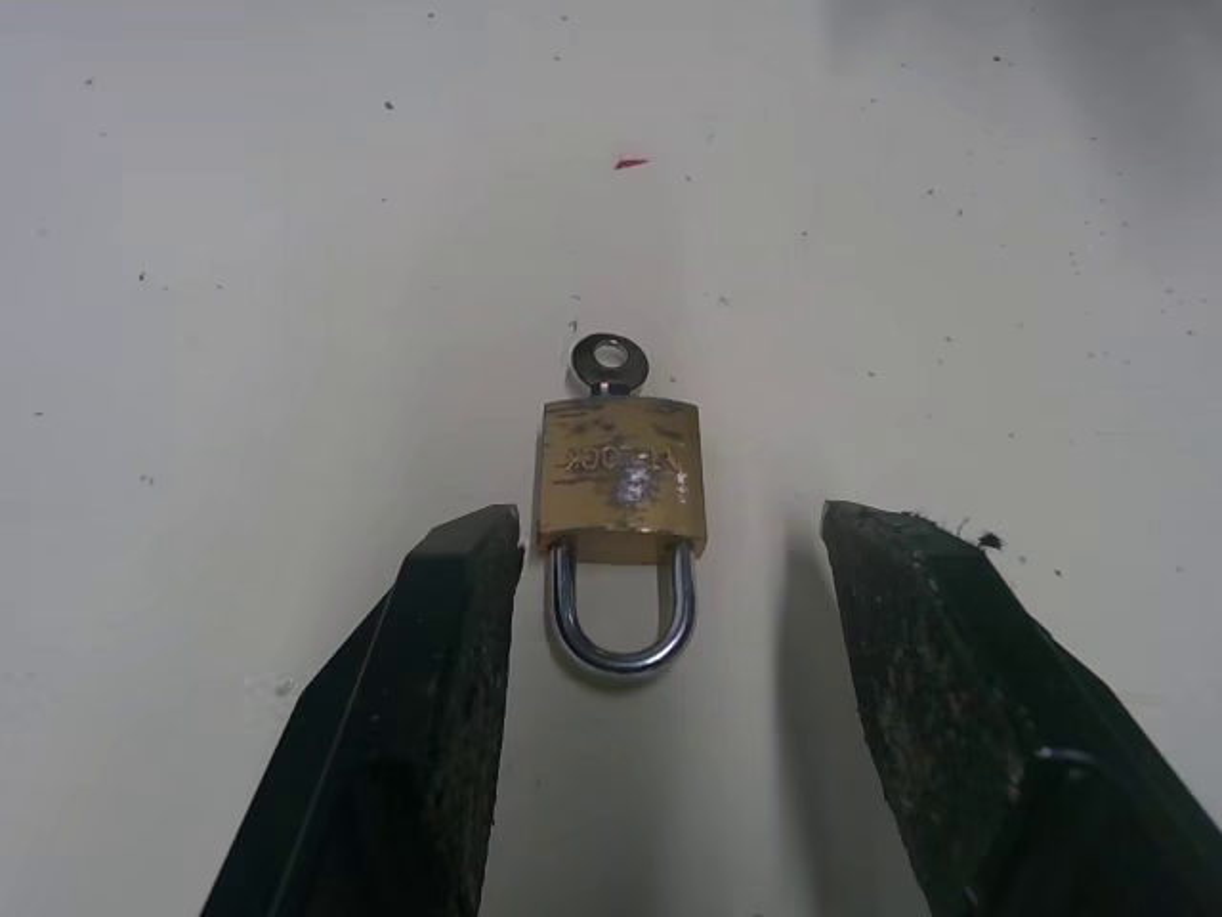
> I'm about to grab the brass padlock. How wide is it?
0.9 inches
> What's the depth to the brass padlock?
4.0 inches
